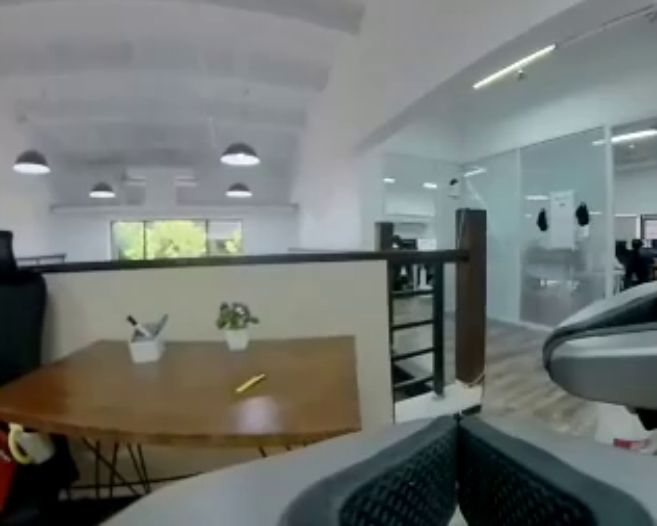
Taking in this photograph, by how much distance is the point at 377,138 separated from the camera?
3.228 metres

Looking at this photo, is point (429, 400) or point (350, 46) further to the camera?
point (350, 46)

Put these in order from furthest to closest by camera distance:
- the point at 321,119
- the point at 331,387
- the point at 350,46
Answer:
1. the point at 321,119
2. the point at 350,46
3. the point at 331,387

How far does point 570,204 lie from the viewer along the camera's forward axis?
2669 mm

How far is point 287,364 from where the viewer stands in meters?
0.910

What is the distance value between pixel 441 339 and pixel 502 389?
0.715m

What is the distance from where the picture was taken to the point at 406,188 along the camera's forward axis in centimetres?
449.8

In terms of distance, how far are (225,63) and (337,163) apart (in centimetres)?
217.5

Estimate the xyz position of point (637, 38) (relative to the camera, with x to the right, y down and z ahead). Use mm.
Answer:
(2732, -2322, 1627)

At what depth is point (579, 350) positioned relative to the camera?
0.308 ft

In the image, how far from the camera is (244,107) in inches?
213.89

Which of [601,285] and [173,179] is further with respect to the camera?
[173,179]

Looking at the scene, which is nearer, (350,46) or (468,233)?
(468,233)

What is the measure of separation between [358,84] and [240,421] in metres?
3.654

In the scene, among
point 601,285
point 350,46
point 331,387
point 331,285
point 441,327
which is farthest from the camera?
point 350,46

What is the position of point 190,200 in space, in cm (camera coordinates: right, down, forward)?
(-293.0, -126.1, 683.6)

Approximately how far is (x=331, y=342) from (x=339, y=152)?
11.535 feet

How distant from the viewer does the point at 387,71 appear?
8.814 feet

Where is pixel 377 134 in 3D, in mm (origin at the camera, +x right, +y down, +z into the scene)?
(441, -1331, 3112)

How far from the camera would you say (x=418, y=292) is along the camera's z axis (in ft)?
5.558

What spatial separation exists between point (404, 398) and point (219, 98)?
534.5 cm

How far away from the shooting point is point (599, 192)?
7.599 feet

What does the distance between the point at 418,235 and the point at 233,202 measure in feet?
14.307
